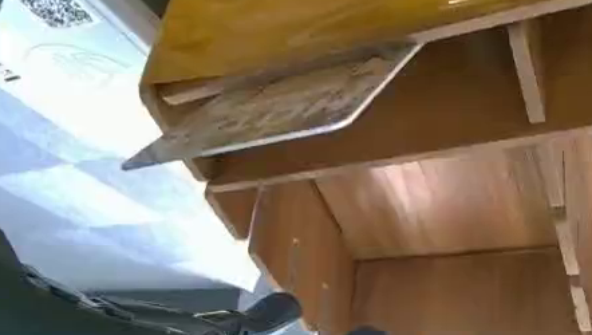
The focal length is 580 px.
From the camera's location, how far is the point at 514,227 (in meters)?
0.207

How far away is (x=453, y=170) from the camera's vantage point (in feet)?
0.660

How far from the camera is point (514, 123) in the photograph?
131 millimetres

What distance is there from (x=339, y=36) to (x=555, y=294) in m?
0.129

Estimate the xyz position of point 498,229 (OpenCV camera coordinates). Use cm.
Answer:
(7.7, 2.3, 21.1)

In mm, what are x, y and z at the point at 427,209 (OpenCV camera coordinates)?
(51, 16, 217)

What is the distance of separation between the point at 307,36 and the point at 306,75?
0.011 meters

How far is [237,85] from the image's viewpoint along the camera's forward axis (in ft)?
0.488

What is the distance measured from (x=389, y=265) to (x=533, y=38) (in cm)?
13.6

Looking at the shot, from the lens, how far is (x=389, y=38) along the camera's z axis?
0.413 ft

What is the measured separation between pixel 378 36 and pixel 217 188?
73 mm

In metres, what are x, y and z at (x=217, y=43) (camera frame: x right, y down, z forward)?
(-0.020, -0.032, 0.157)

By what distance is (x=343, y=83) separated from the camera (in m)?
0.115

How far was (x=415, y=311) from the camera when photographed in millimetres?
223

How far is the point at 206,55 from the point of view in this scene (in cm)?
15.7

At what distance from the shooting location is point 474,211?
0.209 metres

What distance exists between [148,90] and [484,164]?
111mm
